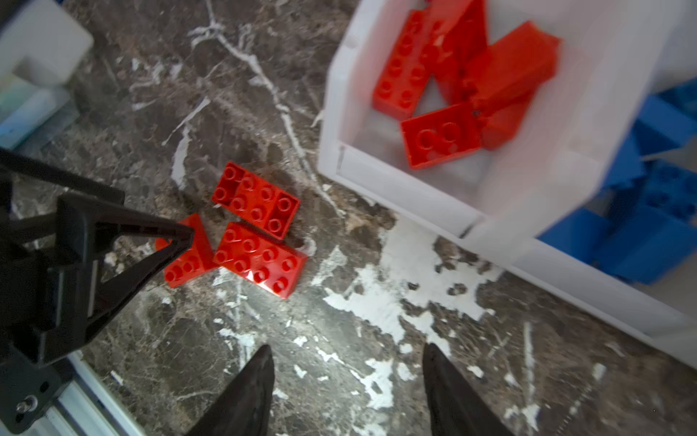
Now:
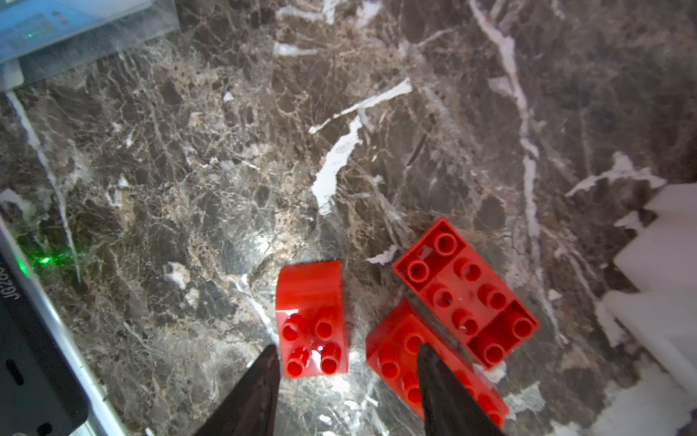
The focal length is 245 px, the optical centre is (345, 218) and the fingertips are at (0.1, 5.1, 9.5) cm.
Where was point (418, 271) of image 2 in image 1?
[219, 194]
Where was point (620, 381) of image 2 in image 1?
[385, 226]
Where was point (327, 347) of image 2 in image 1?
[189, 260]
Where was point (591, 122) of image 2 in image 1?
[311, 82]
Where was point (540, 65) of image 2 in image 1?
[273, 63]
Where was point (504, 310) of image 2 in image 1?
[276, 199]
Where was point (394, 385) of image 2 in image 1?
[229, 267]
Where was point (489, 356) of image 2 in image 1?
[275, 229]
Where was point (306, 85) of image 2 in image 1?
[154, 120]
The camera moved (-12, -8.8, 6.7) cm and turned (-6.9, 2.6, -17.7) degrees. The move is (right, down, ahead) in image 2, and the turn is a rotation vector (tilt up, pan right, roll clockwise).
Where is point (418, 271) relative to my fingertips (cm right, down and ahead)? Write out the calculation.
Match in image 1: (219, 194)
Lens distortion: small
With the camera's turn undone = (219, 194) rotated by (6.9, -2.6, 17.7) degrees = (220, 122)
Shift in x = 220 - 418 = -198 px
Pixels from centre = 220 - 345 = -125 px
Depth = (focal length * move right - pixels from centre * move ahead) / shift = (245 * (-12) - (-125) * 6.7) / (-198) = (-2940 - (-837.5)) / (-198) = -2102.5 / (-198) = 10.6 cm
Right of the camera = (x - centre x) * depth / focal length = (418 - 345) * 10.6 / 245 = 3.2 cm
Down from the camera = (y - centre y) * depth / focal length = (271 - 218) * 10.6 / 245 = 2.3 cm
From the fingertips = (right, down, depth) - fingertips = (3.2, 2.3, 10.6) - (0.1, 5.1, 9.5) = (3.1, -2.8, 1.1) cm
Would the fingertips close on that exact spot? no
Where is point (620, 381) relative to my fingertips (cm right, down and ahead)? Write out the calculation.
Match in image 1: (385, 226)
Lens distortion: small
With the camera's turn undone = (385, 226) rotated by (6.9, -2.6, 17.7) degrees = (374, 207)
Shift in x = 374 - 620 = -246 px
Pixels from centre = 374 - 345 = 29 px
Depth = (focal length * move right - pixels from centre * move ahead) / shift = (245 * (-12) - 29 * 6.7) / (-246) = (-2940 - 194.3) / (-246) = -3134.3 / (-246) = 12.7 cm
Right of the camera ~ 14.4 cm
Down from the camera ~ 7.9 cm
From the fingertips = (right, down, depth) - fingertips = (14.4, 7.9, 12.7) - (0.1, 5.1, 9.5) = (14.3, 2.8, 3.2) cm
Would the fingertips close on that exact spot? no
